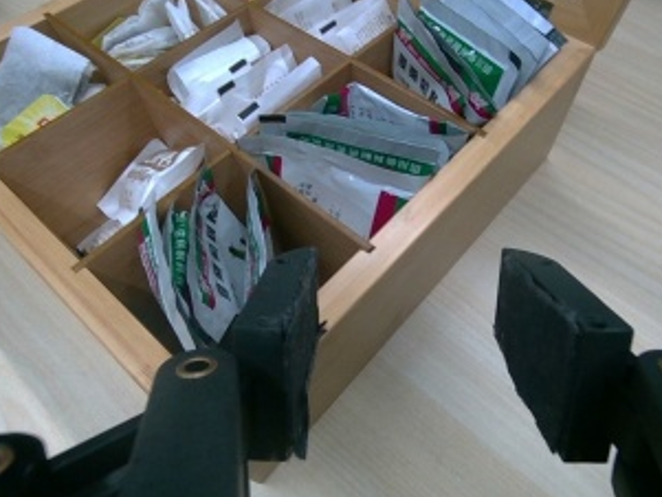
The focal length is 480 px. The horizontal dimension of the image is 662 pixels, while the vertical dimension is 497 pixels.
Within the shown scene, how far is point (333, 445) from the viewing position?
0.657ft

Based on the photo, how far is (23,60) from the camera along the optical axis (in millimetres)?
229

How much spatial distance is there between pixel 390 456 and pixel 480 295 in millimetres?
87

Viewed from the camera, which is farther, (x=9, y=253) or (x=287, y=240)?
(x=9, y=253)

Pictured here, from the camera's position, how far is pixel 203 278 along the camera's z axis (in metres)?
0.160

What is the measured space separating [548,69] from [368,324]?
13.6 centimetres

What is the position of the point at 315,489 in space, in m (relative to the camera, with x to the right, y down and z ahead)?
(-0.006, 0.097, 0.192)

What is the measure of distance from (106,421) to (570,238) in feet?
0.788

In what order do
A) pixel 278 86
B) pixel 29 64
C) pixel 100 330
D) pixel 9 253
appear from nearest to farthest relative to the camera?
pixel 100 330
pixel 278 86
pixel 29 64
pixel 9 253

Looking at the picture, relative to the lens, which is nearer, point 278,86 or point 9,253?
point 278,86

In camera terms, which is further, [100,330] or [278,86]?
[278,86]

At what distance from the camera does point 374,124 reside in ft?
0.616

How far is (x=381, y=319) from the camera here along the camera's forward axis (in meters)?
0.192

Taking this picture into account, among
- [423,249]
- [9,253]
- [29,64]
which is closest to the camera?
[423,249]

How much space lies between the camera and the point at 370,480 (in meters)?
0.192

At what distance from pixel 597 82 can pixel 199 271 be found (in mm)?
290

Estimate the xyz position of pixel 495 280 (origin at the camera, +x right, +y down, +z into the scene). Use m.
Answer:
(0.083, 0.016, 0.235)

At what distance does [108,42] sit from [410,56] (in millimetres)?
162

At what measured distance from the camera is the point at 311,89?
0.205 meters

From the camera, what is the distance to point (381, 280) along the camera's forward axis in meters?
0.160

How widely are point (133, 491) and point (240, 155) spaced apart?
15.2cm

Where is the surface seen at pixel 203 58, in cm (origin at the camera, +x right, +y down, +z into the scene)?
(-6.1, -9.2, 23.7)

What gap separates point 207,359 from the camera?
0.071m
